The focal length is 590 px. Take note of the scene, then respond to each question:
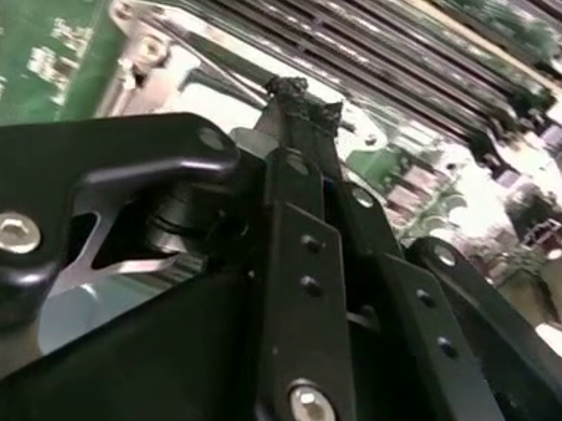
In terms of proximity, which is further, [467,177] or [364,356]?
[467,177]

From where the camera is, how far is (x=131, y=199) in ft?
0.334

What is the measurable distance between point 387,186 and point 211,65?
0.079m

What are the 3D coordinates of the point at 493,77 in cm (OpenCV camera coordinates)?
(6.8, -4.3, 18.6)

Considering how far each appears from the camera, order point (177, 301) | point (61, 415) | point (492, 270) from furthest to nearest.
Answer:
point (492, 270)
point (177, 301)
point (61, 415)

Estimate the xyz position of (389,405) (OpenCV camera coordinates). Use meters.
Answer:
(0.014, 0.026, 0.081)

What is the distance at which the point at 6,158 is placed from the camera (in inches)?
3.14

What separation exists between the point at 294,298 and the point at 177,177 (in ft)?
0.115

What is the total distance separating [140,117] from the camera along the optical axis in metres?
0.105

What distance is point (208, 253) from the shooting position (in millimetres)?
111

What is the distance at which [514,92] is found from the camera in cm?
19.0

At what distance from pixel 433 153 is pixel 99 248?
143 millimetres

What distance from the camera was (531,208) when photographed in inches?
8.85

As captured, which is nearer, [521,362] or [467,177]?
[521,362]

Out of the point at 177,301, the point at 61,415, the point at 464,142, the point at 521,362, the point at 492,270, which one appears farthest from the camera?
the point at 492,270

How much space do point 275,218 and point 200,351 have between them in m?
0.028

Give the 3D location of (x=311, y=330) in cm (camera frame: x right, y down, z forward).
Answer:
(0.4, 1.5, 7.6)

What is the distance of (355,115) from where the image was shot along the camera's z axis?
0.653ft

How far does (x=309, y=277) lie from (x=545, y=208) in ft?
0.545

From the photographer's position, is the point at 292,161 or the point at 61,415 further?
the point at 292,161

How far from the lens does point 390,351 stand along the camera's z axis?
8.8 centimetres

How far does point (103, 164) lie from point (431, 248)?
0.068 metres

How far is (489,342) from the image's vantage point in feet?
0.342
